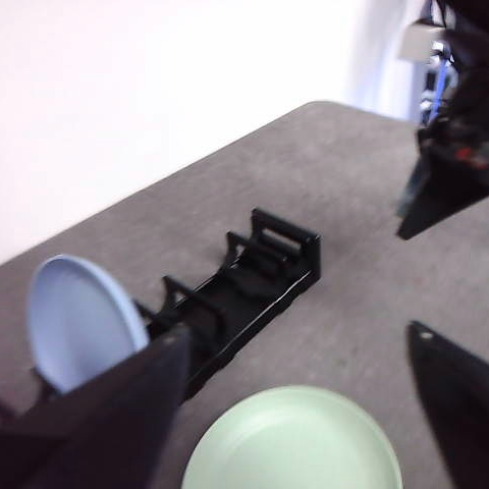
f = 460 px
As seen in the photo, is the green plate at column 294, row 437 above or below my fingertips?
below
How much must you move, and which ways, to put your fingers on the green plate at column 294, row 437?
left: 0.5cm, down: 28.4cm and forward: 26.6cm
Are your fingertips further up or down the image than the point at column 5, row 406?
up
